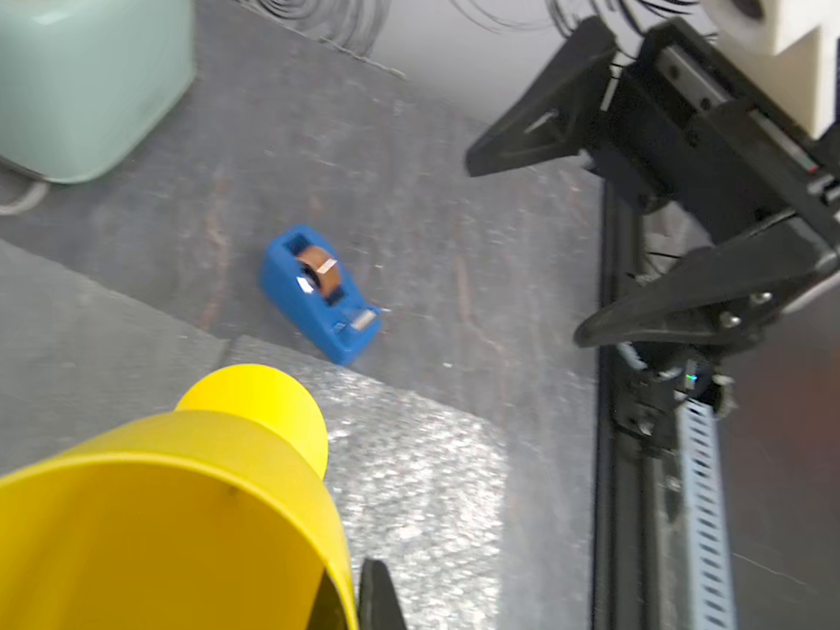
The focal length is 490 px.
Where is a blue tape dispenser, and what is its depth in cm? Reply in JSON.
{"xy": [306, 284], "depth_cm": 42.3}
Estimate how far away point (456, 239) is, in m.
0.555
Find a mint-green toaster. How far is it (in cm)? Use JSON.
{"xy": [65, 69], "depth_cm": 36.7}
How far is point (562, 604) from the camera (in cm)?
39.2
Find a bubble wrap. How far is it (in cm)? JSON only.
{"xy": [414, 481], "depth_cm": 41.1}
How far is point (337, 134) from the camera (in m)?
0.589
